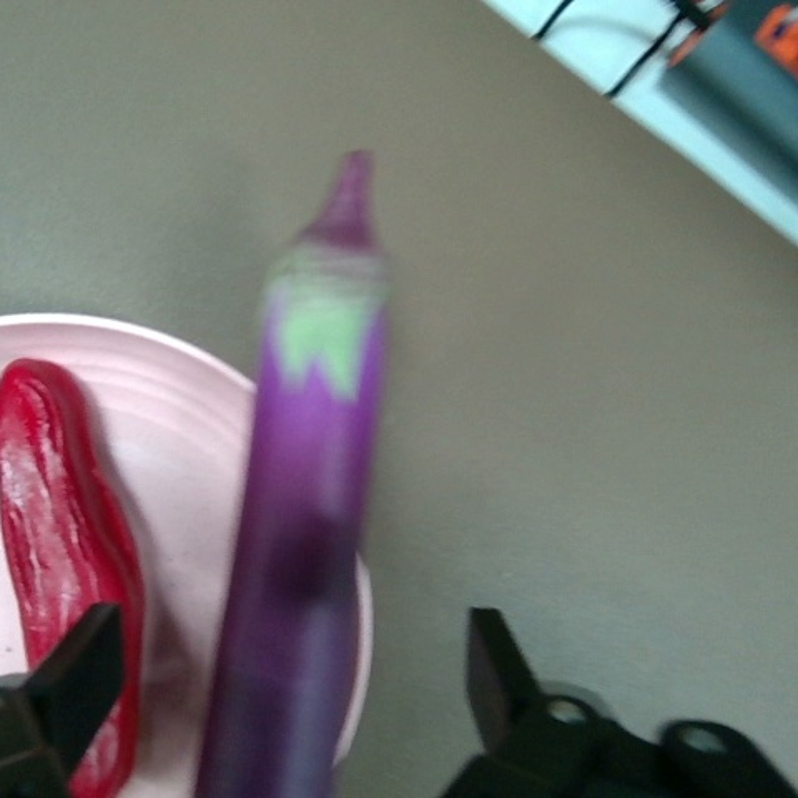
how far ahead of the gripper tips is the pepper located at (67, 536) along its axis
(Unit: millimeters) Just the number. 23
Side offset from my fingertips to the pepper located at (67, 536)? (Unit: millimeters) Just the number. Count right as positive. -67
Please report the up or down distance, in the wrist camera image, between the gripper's pointing line and the pepper located at (67, 536). (Unit: millimeters) Just the number. Count up as positive. 23
